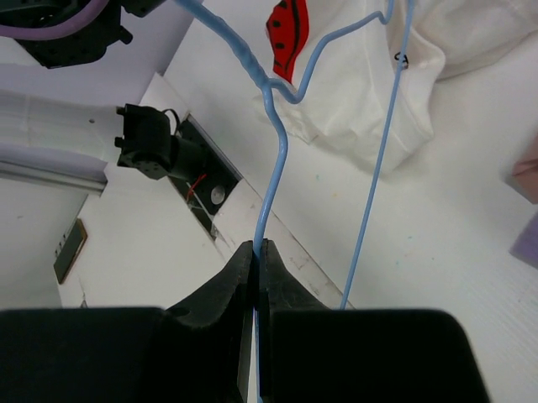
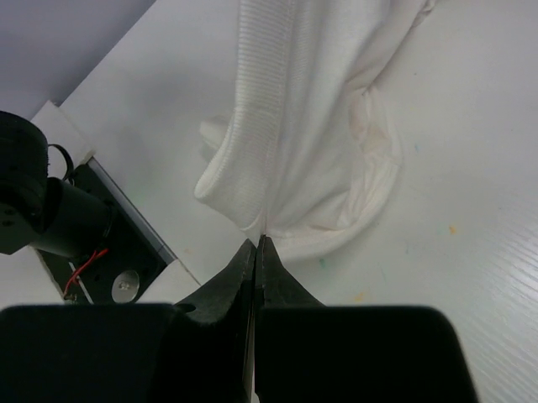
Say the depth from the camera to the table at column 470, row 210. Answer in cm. 20.3 centimetres
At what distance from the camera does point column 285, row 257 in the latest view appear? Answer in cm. 22.4 centimetres
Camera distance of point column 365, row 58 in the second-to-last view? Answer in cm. 27.5 centimetres
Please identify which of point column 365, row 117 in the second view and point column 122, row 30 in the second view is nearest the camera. point column 365, row 117 in the second view
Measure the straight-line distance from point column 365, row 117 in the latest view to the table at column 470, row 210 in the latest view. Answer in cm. 10.2 centimetres
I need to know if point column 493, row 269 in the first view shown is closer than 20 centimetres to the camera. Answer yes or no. no
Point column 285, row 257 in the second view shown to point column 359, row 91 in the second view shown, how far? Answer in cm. 14.2 centimetres
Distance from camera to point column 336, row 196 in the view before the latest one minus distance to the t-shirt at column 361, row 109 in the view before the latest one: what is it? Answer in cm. 9.4 centimetres
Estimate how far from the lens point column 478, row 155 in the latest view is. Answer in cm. 21.3 centimetres
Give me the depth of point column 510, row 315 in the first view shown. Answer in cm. 26.8 centimetres
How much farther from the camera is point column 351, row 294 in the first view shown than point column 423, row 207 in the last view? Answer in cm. 14.1 centimetres
